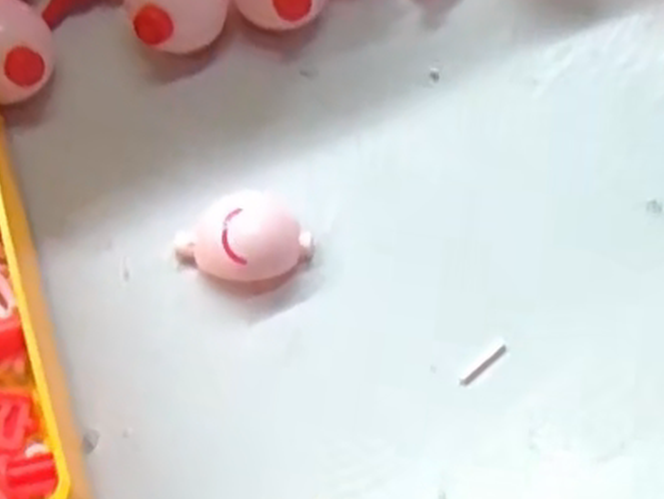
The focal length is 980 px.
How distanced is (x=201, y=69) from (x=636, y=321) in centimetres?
16.8

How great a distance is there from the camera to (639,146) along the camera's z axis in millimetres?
320

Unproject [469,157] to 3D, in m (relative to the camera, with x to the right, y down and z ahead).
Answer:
(0.045, -0.030, 0.319)

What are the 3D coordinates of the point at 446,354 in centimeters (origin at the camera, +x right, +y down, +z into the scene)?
(3.4, 3.1, 29.0)

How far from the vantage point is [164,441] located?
278 millimetres

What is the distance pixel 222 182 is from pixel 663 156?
0.473ft

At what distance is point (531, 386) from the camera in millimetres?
285

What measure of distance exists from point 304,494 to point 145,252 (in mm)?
93

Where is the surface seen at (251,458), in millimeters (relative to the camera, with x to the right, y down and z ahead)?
(-23, 59, 276)

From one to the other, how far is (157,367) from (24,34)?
124mm

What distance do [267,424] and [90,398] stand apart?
52 mm

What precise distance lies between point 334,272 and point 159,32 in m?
0.098

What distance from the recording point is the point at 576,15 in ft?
1.136

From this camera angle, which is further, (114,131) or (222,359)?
(114,131)

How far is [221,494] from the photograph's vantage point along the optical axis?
272mm

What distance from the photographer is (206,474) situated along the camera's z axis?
27.4 centimetres

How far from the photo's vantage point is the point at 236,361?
0.952 feet

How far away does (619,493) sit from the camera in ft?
0.888

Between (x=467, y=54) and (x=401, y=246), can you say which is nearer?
(x=401, y=246)

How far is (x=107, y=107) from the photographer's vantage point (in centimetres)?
33.5

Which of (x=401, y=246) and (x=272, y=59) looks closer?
(x=401, y=246)
